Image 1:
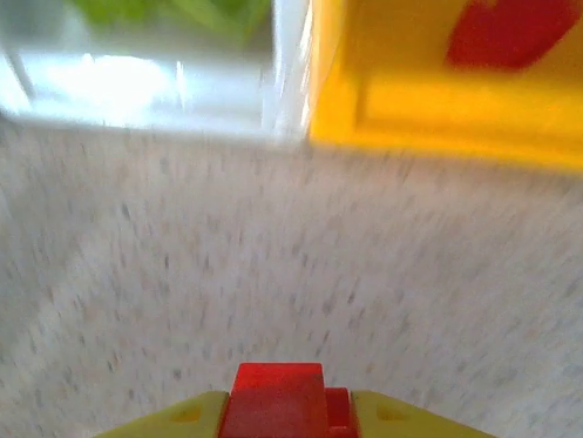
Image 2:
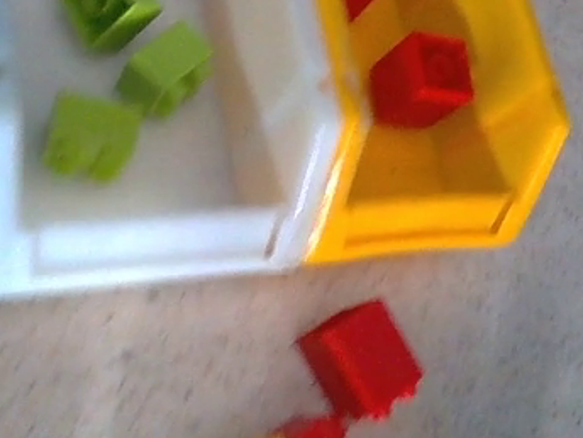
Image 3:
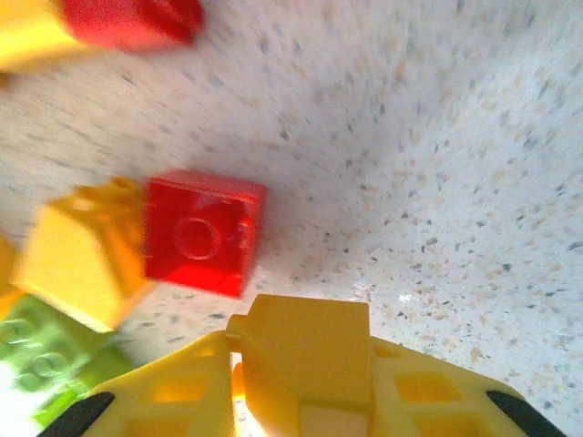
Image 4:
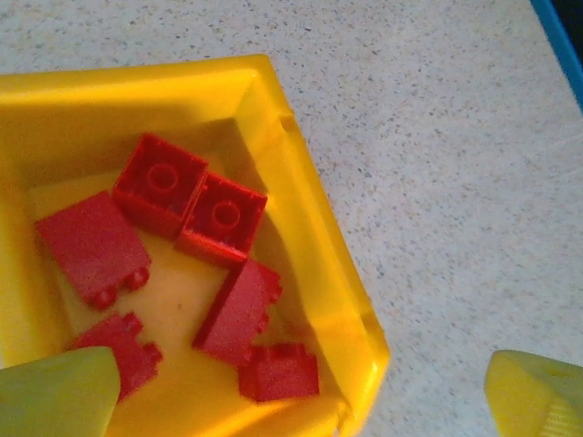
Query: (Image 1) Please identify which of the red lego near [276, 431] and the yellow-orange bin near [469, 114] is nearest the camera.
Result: red lego
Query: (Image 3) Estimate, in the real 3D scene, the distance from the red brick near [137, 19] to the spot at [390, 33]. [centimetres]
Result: 6.7
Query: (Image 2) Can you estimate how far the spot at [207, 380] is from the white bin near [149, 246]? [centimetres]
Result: 6.7
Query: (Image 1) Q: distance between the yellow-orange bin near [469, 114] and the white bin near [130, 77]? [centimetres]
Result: 11.4
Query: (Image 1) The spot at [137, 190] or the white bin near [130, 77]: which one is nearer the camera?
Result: white bin near [130, 77]
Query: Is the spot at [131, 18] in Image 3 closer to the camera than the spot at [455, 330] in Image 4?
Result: Yep.
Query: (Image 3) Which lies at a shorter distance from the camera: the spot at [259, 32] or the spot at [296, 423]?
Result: spot at [296, 423]
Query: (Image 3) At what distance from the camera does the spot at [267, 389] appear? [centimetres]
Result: 7.7
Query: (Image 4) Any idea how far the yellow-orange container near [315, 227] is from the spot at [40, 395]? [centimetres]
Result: 11.1
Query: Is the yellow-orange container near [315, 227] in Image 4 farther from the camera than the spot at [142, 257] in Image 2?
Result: Nope.
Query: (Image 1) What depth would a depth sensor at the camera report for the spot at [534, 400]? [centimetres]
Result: 17.5
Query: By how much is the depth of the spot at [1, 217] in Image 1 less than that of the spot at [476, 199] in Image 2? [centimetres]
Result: 9.6
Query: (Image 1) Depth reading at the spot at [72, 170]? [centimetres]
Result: 20.6
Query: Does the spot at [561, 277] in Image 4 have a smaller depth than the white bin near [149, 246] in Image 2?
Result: Nope.
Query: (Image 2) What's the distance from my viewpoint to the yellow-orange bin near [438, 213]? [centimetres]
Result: 29.6
